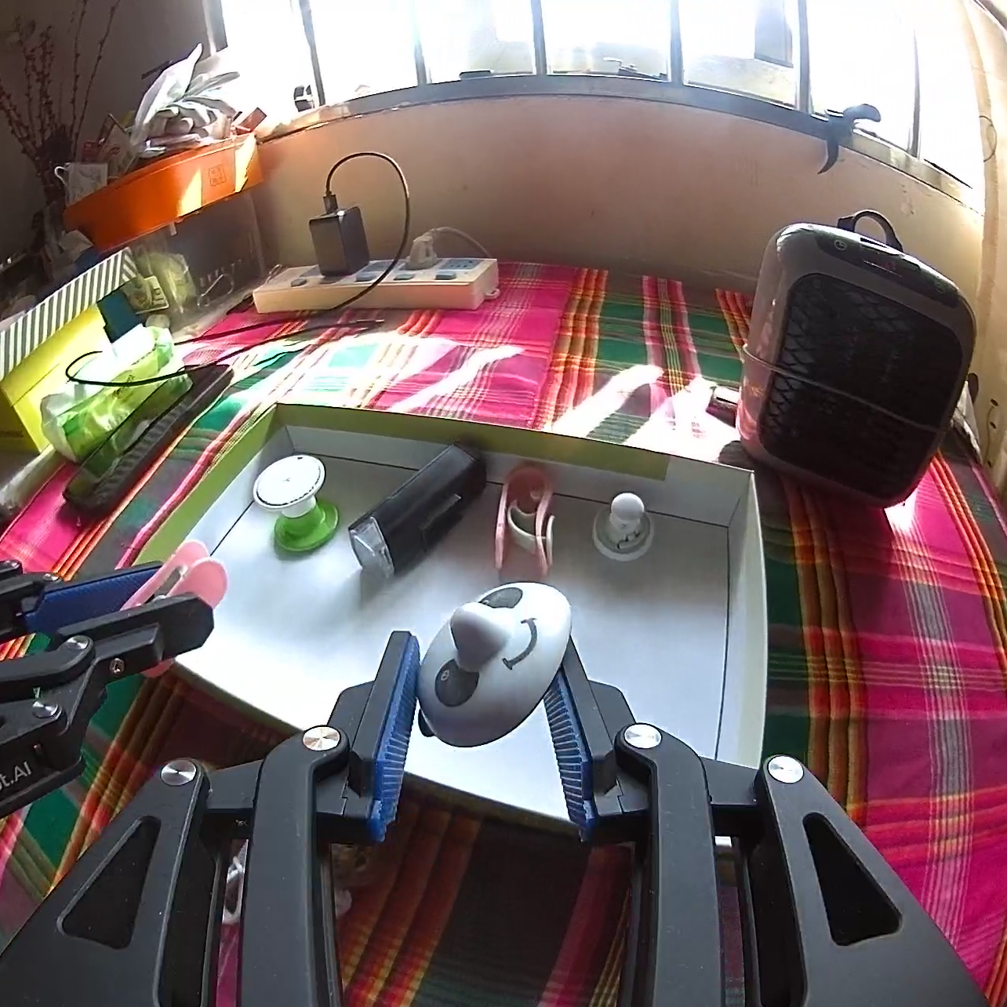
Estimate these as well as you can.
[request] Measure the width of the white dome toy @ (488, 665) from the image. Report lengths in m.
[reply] 0.026 m
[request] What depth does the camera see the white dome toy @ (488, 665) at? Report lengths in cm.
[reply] 9.8 cm
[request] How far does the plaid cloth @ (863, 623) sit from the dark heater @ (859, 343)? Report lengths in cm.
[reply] 12.2 cm
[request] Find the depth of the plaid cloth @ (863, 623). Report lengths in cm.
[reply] 15.9 cm
